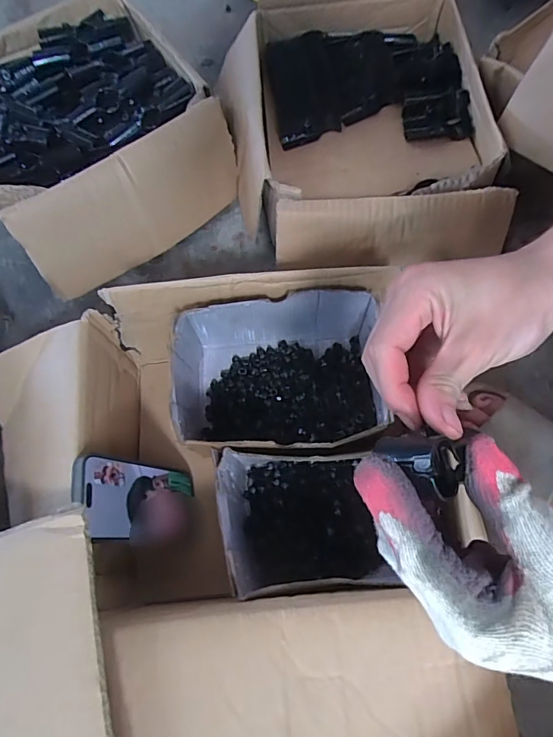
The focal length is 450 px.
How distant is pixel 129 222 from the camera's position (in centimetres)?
59.8

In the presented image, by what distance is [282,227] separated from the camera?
49.5 centimetres

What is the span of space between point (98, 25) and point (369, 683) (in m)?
0.886

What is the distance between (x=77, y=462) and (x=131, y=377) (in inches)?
6.27

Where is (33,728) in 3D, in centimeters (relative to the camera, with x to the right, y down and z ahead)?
(-15.2, 22.6, 28.2)

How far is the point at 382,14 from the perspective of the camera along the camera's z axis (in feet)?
2.111

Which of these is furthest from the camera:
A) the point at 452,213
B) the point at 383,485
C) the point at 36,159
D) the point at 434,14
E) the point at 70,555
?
the point at 434,14

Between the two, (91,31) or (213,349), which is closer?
(213,349)

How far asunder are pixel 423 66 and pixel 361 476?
2.067 ft

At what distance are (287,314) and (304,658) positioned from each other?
1.018ft

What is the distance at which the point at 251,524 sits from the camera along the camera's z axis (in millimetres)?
452

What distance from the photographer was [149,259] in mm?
630

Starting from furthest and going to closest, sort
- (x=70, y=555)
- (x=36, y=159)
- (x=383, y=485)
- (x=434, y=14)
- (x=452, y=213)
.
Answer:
1. (x=434, y=14)
2. (x=36, y=159)
3. (x=452, y=213)
4. (x=70, y=555)
5. (x=383, y=485)

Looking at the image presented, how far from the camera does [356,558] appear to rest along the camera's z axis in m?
0.419

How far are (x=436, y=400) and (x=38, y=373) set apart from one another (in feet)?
1.229

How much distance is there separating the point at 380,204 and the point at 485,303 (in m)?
0.286

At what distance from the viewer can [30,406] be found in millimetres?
436

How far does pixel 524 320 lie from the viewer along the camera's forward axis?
0.238 metres

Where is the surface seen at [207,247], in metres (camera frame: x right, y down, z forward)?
(-0.098, -0.173, 0.641)

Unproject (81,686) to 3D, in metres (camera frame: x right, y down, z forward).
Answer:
(-0.124, 0.203, 0.287)

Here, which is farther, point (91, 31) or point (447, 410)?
point (91, 31)

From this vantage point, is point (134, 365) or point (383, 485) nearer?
point (383, 485)

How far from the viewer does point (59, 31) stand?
67.0 cm
